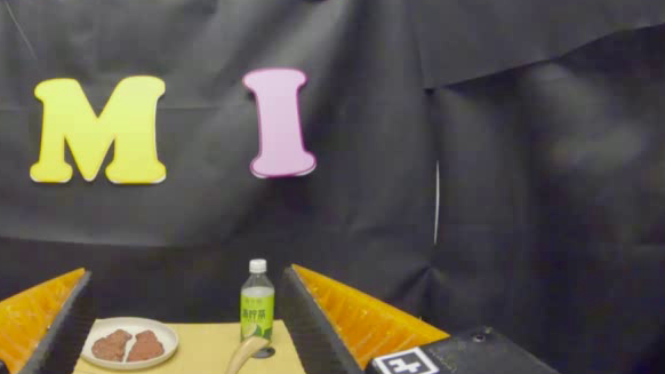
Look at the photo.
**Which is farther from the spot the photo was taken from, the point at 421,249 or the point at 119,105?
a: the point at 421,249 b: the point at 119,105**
a

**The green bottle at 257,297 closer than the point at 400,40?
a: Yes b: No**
a

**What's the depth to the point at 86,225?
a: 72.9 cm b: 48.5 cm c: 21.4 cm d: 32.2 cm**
a

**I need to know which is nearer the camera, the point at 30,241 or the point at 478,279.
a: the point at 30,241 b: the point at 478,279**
a

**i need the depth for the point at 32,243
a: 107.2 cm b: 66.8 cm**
b

